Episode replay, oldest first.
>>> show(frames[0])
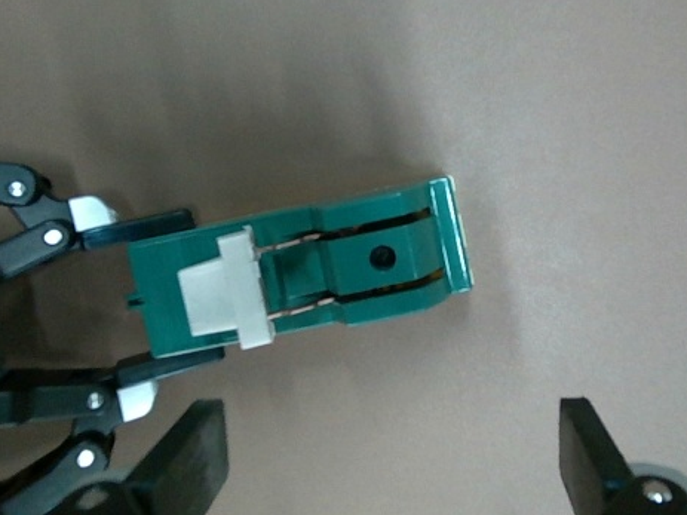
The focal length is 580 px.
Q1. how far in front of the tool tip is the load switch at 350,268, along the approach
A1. approx. 3.2 cm

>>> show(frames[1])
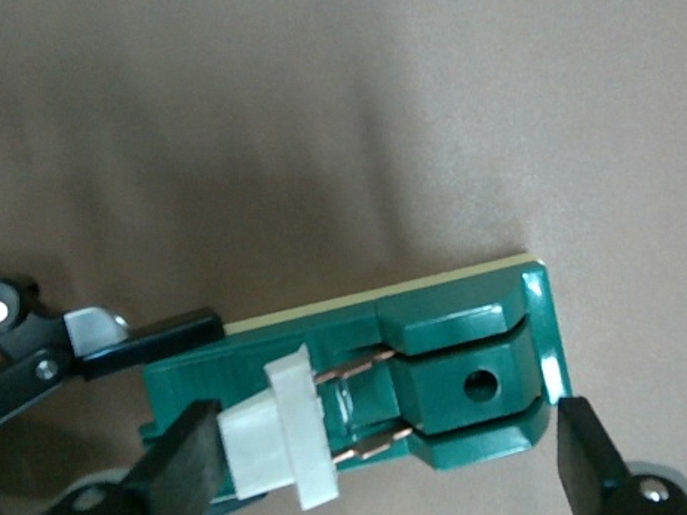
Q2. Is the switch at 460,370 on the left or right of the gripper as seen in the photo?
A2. right

